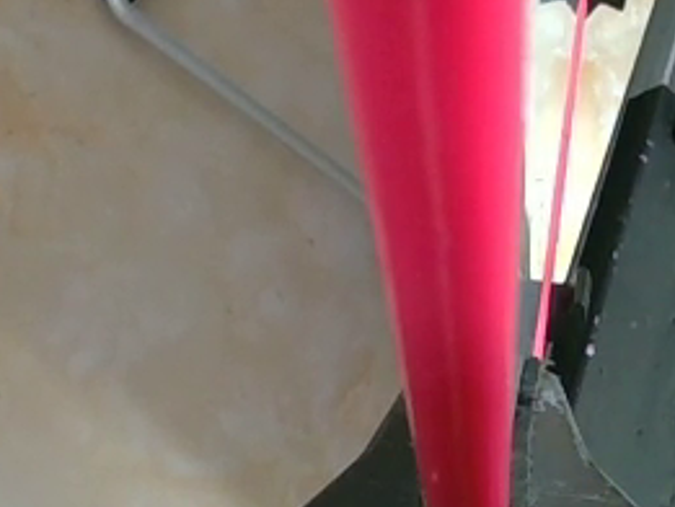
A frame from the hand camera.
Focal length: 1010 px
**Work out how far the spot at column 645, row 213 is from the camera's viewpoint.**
399 millimeters

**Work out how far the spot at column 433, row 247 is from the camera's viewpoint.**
61 millimeters

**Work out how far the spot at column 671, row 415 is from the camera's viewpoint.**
377 millimeters

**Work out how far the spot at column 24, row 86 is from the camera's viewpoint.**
231 millimeters

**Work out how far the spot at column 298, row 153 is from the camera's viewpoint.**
281 millimeters

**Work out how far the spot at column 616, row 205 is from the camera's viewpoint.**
393 millimeters

